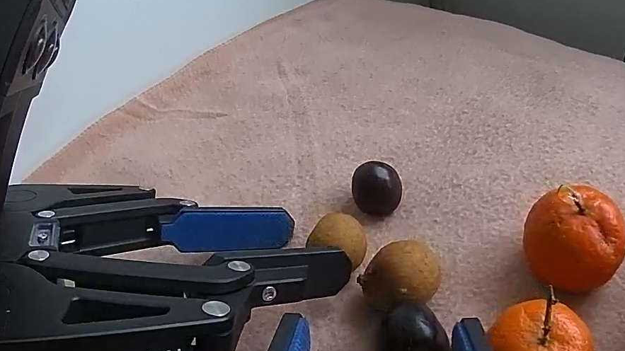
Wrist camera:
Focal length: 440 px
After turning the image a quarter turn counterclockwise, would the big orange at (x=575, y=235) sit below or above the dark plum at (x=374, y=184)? above
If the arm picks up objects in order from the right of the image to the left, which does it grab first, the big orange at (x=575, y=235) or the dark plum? the big orange
